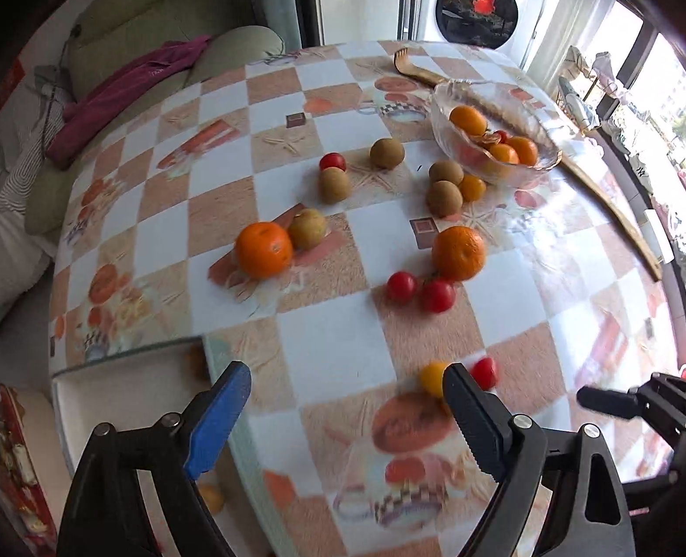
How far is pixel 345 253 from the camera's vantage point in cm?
19.0

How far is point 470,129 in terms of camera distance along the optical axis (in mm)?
202

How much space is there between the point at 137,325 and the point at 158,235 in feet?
0.27

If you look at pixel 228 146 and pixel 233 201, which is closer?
pixel 233 201

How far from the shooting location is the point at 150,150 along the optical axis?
0.25 metres

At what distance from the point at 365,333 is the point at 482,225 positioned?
0.13 meters

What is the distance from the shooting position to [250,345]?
0.17m

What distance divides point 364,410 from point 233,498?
0.379ft

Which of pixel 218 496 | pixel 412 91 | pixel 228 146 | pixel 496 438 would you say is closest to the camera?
pixel 496 438

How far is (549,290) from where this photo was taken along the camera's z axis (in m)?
0.17

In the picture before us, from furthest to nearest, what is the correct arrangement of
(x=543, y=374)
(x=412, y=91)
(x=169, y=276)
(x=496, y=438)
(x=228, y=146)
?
(x=412, y=91), (x=228, y=146), (x=169, y=276), (x=543, y=374), (x=496, y=438)

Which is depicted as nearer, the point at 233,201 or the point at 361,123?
the point at 233,201

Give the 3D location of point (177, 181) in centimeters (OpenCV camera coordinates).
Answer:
(-16.7, -10.0, 22.4)

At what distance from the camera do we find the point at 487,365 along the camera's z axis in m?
0.14

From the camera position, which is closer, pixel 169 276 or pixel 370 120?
pixel 169 276

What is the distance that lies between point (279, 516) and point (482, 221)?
10.72 inches

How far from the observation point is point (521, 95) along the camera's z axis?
26.4 centimetres

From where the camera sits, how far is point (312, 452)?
0.479ft

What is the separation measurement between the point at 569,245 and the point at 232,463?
33.2 centimetres

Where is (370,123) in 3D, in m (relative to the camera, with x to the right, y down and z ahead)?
(0.027, -0.154, 0.236)

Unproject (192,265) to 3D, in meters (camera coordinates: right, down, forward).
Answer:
(-0.120, -0.012, 0.192)

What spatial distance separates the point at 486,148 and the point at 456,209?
76 millimetres

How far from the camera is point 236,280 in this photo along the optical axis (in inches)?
7.35
